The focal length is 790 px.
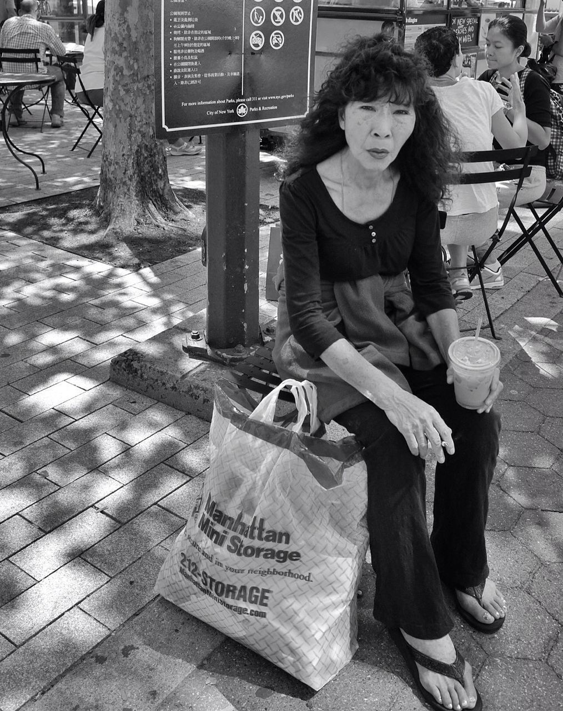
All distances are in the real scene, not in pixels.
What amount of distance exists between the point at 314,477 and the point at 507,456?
1495mm

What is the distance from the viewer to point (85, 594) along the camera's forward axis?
8.16ft

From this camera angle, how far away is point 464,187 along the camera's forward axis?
411cm

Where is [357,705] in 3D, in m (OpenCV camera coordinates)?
(0.20, 0.93, 2.11)

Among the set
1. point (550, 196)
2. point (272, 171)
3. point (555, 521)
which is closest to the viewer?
point (555, 521)

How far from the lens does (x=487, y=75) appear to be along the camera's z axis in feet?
19.0

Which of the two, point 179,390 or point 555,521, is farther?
point 179,390

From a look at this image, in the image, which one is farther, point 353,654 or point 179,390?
point 179,390

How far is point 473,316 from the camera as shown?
4633 mm

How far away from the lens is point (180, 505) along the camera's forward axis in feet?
9.59

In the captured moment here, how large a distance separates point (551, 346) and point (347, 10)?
4730 millimetres

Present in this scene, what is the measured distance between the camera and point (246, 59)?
10.7ft

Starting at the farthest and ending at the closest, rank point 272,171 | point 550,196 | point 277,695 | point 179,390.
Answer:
point 272,171, point 550,196, point 179,390, point 277,695

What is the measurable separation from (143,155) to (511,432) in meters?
3.76

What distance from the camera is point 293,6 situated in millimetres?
3357

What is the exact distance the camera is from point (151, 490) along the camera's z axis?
3.01 metres

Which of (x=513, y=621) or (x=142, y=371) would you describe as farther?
(x=142, y=371)

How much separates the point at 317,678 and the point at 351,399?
756 mm

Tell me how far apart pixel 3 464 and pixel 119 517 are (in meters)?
0.62

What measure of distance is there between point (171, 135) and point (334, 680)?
6.75ft

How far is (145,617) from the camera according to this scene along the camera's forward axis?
7.84 feet

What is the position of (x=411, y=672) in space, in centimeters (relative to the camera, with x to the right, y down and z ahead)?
(36, 87, 218)

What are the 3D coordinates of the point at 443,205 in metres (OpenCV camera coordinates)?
(0.59, -0.55, 2.89)
